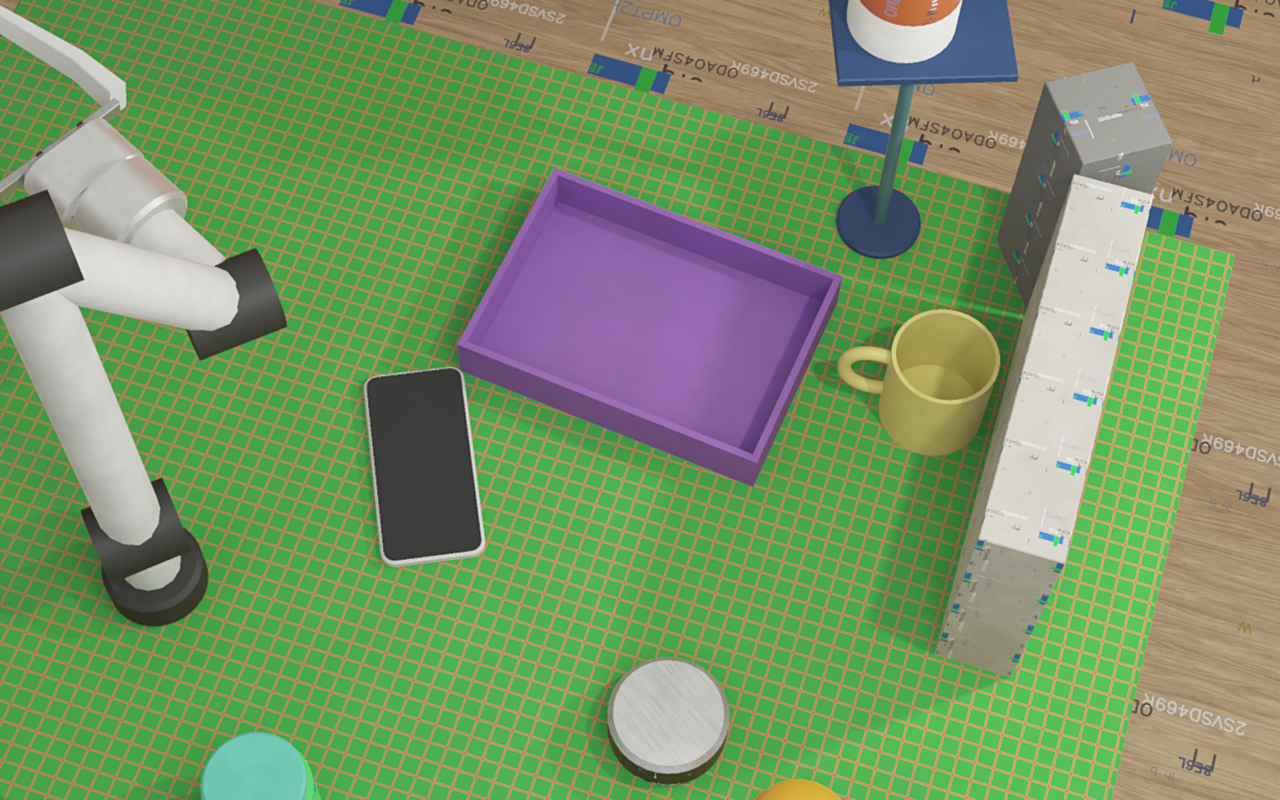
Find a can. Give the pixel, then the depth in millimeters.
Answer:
(667, 721), 1513 millimeters

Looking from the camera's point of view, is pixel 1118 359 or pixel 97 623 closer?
pixel 97 623

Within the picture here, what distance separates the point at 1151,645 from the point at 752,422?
3.650 feet

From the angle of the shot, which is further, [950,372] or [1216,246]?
[1216,246]

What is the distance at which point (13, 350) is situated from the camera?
1.679 m

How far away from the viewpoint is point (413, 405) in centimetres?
165.5

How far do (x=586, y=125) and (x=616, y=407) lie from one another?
286mm

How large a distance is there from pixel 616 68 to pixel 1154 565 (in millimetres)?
1540

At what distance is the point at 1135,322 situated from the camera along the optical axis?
1.711 meters

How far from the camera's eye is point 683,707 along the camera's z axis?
1.518m

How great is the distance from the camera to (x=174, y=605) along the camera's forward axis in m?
1.551

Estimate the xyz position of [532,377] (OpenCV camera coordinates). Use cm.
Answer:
(-8.0, -1.7, 163.6)

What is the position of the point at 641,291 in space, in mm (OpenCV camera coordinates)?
(1, -85, 1712)

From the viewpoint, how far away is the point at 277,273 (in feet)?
5.631

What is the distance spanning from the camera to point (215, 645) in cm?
157.0

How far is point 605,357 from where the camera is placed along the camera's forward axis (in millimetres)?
1683

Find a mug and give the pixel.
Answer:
[937, 371]

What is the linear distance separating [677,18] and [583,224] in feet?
4.414

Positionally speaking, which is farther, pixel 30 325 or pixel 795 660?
pixel 795 660
